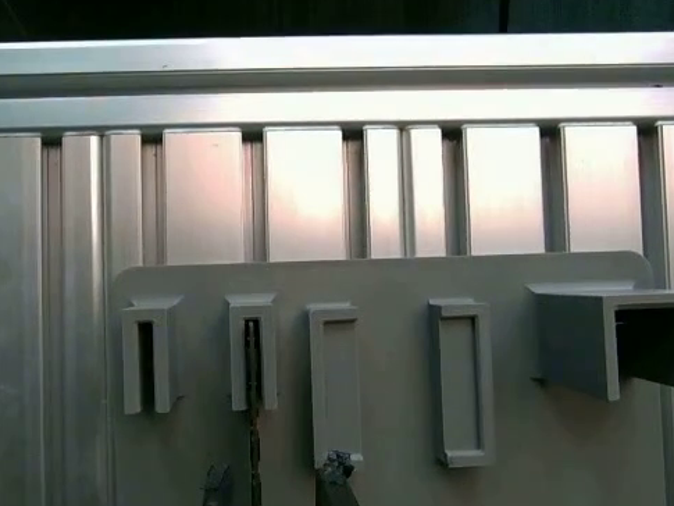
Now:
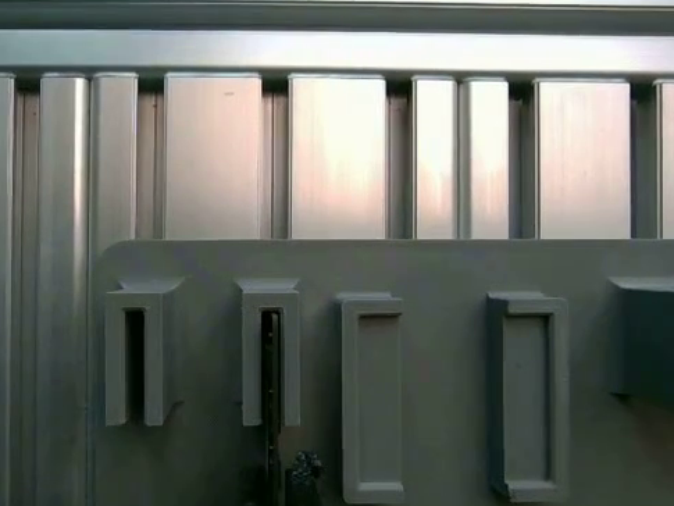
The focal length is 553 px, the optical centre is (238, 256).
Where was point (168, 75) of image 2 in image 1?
[166, 131]
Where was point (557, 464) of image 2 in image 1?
[486, 436]
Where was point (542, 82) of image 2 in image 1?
[469, 128]
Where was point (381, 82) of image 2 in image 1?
[338, 132]
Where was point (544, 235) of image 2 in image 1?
[473, 252]
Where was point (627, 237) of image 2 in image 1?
[541, 251]
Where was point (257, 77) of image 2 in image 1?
[238, 130]
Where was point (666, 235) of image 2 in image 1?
[573, 249]
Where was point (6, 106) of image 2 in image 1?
[34, 160]
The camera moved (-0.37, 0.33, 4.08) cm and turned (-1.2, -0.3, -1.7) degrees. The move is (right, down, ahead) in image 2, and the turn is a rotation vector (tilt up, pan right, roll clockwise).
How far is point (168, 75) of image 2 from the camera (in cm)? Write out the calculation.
Match in image 1: (166, 131)
Lens distortion: small
Without the rotation = (166, 131) rotated by (1.2, 0.3, 1.7) degrees = (173, 117)
Parallax in y = 117 − 75 = 42 px
Pixels from centre = 117 − 256 = -139 px
Depth = (focal length × move down − pixels from centre × move ahead) ÷ parallax = (553 × 0.33 − (-139) × 4.08) ÷ 42 = (182.49 − (-567.12)) ÷ 42 = 749.61 ÷ 42 = 17.8 cm
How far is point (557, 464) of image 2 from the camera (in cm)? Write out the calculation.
Match in image 1: (486, 436)
Lens distortion: small
Without the rotation = (486, 436) rotated by (1.2, 0.3, 1.7) degrees = (483, 431)
Parallax in x = 483 − 557 = -74 px
Pixels from centre = 483 − 238 = 245 px
Depth = (focal length × move right − pixels from centre × move ahead) ÷ parallax = (553 × (-0.37) − 245 × 4.08) ÷ (-74) = (-204.61 − 999.6) ÷ (-74) = -1204.21 ÷ (-74) = 16.3 cm
